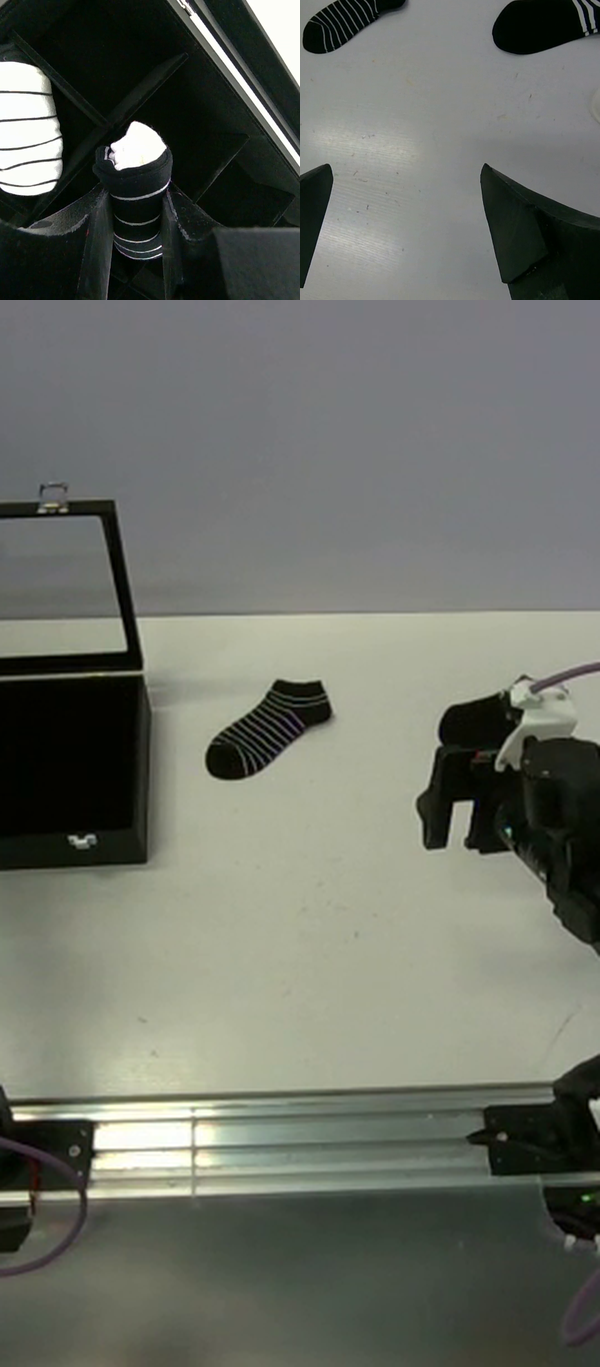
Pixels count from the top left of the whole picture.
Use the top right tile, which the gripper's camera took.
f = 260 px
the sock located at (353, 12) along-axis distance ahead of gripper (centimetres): 36
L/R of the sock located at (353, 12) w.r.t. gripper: left
